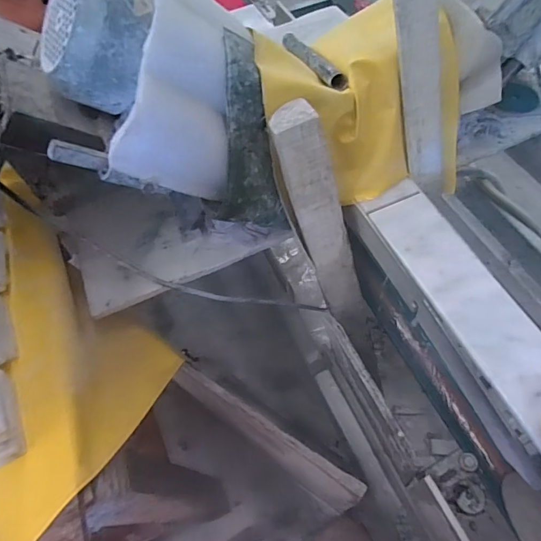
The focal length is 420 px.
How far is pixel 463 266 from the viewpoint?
60.3 centimetres

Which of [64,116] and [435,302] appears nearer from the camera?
[64,116]

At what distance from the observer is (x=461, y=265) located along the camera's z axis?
604mm

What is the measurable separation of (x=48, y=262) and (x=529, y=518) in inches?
34.95

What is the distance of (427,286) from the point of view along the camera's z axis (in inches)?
23.63

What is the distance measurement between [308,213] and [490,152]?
1.461 ft

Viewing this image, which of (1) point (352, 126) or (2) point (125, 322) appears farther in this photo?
(2) point (125, 322)

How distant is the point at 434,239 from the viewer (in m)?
0.63

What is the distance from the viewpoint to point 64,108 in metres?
0.54

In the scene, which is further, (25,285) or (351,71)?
(25,285)

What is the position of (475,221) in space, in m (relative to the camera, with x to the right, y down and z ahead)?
(0.762, -0.181, 1.521)

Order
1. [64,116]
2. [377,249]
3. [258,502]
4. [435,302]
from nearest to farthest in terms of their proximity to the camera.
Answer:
[64,116] → [435,302] → [377,249] → [258,502]

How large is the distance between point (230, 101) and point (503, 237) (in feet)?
4.04

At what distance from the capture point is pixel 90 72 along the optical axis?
46.7 centimetres

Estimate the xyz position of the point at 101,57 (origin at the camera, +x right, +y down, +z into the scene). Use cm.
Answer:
(-18.1, -23.0, 45.7)

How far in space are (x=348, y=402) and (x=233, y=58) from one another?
2.857ft

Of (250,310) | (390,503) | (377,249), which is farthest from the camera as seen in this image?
(250,310)

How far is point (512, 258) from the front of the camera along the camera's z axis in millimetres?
1436

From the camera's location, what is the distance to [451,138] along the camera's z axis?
2.317ft

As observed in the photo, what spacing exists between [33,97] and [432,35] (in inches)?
20.69

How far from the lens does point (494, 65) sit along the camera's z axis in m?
0.64

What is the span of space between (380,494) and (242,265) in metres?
0.79

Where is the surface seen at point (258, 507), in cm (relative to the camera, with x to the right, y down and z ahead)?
(-2.9, 65.5, 117.8)
